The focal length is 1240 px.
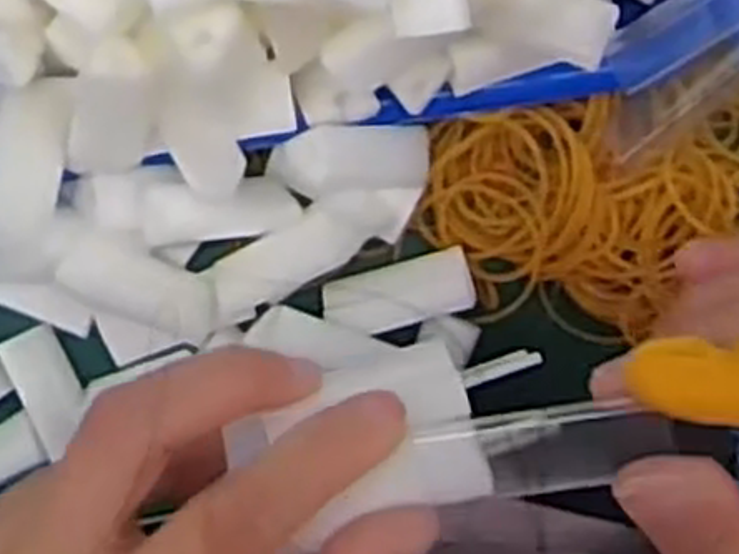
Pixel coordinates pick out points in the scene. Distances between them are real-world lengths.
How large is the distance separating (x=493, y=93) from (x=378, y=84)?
37 millimetres

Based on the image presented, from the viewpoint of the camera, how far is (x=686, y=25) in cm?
36.1

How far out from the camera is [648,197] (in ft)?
1.25

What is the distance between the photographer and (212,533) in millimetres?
249

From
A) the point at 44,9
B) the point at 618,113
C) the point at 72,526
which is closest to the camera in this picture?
the point at 72,526

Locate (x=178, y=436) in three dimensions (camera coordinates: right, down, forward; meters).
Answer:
(-0.040, 0.033, 0.260)

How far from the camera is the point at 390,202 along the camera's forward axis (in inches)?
14.51

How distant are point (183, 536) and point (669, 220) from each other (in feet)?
0.64

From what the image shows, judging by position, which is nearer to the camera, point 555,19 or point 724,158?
point 555,19

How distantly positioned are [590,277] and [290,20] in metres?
0.12

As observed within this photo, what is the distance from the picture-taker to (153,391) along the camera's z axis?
0.26m

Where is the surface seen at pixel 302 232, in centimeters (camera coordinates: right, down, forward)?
(-1.9, -1.3, 35.0)

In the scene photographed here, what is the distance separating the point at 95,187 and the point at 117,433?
0.11 meters

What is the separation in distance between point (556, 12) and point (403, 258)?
10.3cm

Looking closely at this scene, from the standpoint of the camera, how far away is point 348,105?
1.126 ft

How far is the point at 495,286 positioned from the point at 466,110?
6.0cm

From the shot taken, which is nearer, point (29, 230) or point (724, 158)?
point (29, 230)

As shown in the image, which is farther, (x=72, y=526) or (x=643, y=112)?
(x=643, y=112)

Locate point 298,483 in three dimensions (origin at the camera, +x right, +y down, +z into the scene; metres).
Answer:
(-0.014, 0.042, 0.249)

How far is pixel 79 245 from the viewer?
0.35m

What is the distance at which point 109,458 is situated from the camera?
255 mm

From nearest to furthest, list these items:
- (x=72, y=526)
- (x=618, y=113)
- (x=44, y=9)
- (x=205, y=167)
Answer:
(x=72, y=526) → (x=44, y=9) → (x=205, y=167) → (x=618, y=113)

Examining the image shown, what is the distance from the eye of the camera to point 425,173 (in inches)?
14.63
